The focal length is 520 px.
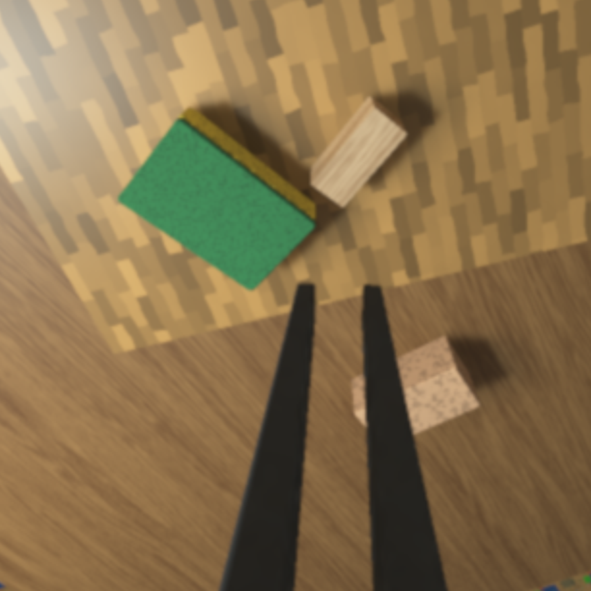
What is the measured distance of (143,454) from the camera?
19.23 inches

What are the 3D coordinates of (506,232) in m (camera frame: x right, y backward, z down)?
(0.147, -0.348, -0.044)

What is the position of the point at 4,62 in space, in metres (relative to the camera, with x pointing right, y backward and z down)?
(-0.168, -0.298, -0.136)

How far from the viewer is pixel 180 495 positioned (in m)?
0.519

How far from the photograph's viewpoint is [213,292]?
38.5cm

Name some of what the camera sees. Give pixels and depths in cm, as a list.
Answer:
- block (356, 151): 28.9 cm
- sponge (219, 201): 31.0 cm
- box (429, 385): 38.3 cm

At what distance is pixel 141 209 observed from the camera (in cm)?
31.5

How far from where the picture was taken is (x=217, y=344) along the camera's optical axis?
415 millimetres

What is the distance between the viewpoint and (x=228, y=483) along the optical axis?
50.8 cm

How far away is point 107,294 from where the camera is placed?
38.9 centimetres

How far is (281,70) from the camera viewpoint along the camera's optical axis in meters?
0.293

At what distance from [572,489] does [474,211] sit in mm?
322
